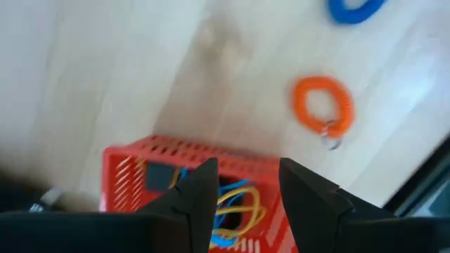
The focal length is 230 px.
the red tray @ column 126, row 169 fingertip range: 4.2 inches
